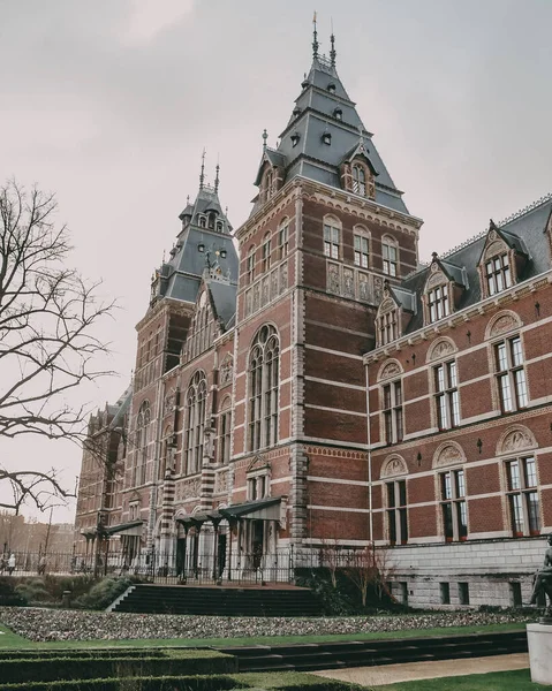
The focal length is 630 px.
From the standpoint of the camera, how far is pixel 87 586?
26.5m

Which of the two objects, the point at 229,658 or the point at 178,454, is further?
the point at 178,454

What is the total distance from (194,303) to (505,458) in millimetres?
33154

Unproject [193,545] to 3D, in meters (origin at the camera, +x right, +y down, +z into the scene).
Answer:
(-5.23, 12.60, 39.94)

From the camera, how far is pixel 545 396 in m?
22.1

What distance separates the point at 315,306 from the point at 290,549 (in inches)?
455

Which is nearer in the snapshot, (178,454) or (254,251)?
(254,251)

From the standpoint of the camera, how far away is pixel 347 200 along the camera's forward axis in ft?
113

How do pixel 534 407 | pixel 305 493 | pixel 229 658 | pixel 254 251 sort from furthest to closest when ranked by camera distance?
pixel 254 251
pixel 305 493
pixel 534 407
pixel 229 658

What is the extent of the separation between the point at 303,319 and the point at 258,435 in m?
6.67

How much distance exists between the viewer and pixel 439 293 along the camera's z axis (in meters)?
28.6

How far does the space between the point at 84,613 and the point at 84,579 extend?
21.5 feet

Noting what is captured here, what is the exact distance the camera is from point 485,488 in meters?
23.8

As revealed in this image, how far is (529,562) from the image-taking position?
21609mm

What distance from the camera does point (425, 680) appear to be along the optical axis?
440 inches

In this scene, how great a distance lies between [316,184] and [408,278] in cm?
708

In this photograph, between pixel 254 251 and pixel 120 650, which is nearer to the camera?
pixel 120 650

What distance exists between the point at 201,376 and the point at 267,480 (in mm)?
14682

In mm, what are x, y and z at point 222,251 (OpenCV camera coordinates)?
(-4684, -8299, 56000)

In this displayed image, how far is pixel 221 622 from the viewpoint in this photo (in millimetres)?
18438

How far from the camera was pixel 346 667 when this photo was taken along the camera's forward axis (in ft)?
42.1

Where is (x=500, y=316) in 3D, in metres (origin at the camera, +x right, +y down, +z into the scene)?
(8.76, -1.15, 24.70)

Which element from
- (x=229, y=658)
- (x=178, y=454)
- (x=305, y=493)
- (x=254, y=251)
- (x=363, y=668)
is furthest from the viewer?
(x=178, y=454)
